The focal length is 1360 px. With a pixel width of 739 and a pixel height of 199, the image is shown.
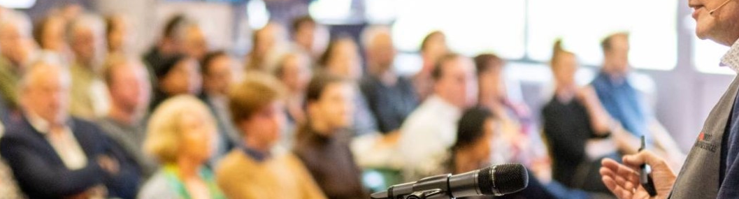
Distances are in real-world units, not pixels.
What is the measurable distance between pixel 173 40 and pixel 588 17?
10.3ft

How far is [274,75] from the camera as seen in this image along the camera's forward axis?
6286mm

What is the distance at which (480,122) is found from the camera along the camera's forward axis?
185 inches

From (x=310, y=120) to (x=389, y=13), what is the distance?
16.6 ft

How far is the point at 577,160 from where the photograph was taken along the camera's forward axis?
18.9ft

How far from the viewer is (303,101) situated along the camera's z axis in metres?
6.52

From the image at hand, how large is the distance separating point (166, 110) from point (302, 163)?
0.59 metres

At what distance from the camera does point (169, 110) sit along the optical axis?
431 centimetres

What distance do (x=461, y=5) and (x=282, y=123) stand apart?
5.25 meters

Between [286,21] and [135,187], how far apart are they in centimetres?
459

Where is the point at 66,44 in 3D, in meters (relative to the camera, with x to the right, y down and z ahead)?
(-1.68, -0.30, 7.44)

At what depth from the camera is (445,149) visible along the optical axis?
4980 mm

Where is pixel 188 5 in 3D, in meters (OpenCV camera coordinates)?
(-1.31, -0.68, 9.80)

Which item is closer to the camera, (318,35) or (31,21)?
(318,35)

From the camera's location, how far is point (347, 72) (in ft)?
22.4

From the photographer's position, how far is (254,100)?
14.7 ft

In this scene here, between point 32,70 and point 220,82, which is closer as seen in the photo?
point 32,70

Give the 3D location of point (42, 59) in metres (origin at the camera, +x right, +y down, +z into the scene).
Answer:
(-1.16, -0.14, 4.79)

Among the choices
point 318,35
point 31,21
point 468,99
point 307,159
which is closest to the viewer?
point 307,159

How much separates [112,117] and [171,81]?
516mm

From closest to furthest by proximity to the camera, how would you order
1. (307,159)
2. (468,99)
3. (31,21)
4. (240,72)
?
(307,159) < (468,99) < (240,72) < (31,21)

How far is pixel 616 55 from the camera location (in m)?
6.43

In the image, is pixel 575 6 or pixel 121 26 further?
pixel 575 6
